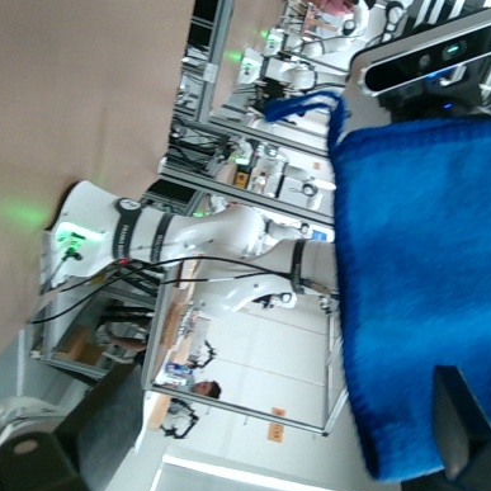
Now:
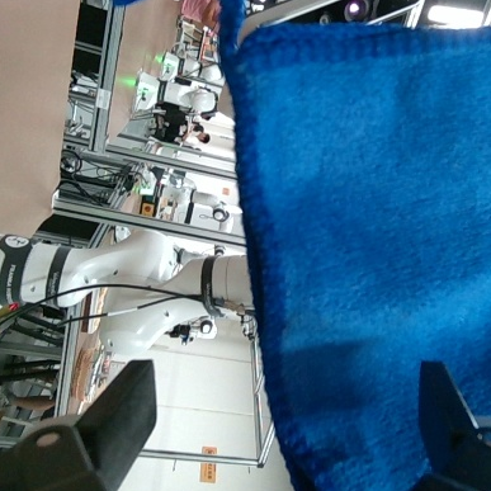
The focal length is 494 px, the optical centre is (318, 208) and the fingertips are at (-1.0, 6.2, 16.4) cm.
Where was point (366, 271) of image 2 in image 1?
[419, 291]
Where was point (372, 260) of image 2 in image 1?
[424, 284]
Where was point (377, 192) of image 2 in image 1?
[430, 235]
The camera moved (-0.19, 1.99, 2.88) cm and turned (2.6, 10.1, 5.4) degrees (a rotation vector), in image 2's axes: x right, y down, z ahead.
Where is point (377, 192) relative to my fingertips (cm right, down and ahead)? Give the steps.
Same point in image 1: (430, 235)
Lens distortion: small
With the camera's turn undone = (430, 235) rotated by (-2.6, -10.1, -5.4) degrees = (344, 250)
Disparity in y = 250 − 192 = 58 px
Pixels from centre = 250 − 208 = 42 px
Depth = (focal length × move down − pixels from centre × move ahead) ÷ disparity = (494 × 1.99 − 42 × 2.88) ÷ 58 = (983.06 − 120.96) ÷ 58 = 862.1 ÷ 58 = 14.9 cm
Right of the camera = (x − centre x) × depth ÷ focal length = (377 − 318) × 14.9 ÷ 494 = 1.8 cm
Down from the camera = (y − centre y) × depth ÷ focal length = (192 − 208) × 14.9 ÷ 494 = -0.5 cm
From the fingertips = (right, down, depth) − fingertips = (1.8, -0.5, 14.9) − (-1.0, 6.2, 16.4) = (2.8, -6.7, -1.5) cm
If I closed now, would that point be between the fingertips? no
